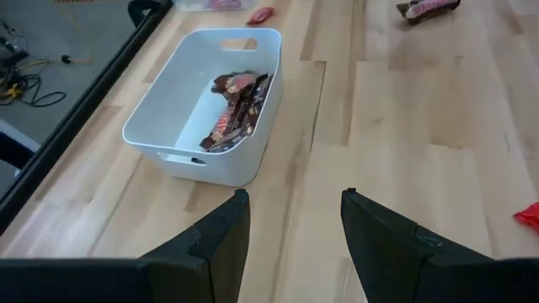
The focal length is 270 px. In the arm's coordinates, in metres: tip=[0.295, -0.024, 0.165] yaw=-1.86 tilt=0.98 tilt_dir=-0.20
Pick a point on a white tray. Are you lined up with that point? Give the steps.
White tray: pixel (168, 135)
Going straight down, the gripper lands at: (308, 285)
Error right in the picture ≈ -0.166 m
Error up in the picture ≈ 0.179 m
Picture right, in the arm's axes = (cos(yaw), sin(yaw)) = (cos(-1.86), sin(-1.86)) = (-0.285, -0.958)
Picture up, in the arm's axes = (-sin(yaw), cos(yaw)) = (0.958, -0.285)
Move = error right * picture right + error up * picture up = -0.166 * (-0.285, -0.958) + 0.179 * (0.958, -0.285) = (0.219, 0.108) m
Goal = tip + move = (0.295, -0.024) + (0.219, 0.108) = (0.514, 0.084) m
Length of the move = sqrt(0.219^2 + 0.108^2) = 0.244 m
Lined up (within 0.02 m)? 0.244 >= 0.02, so no
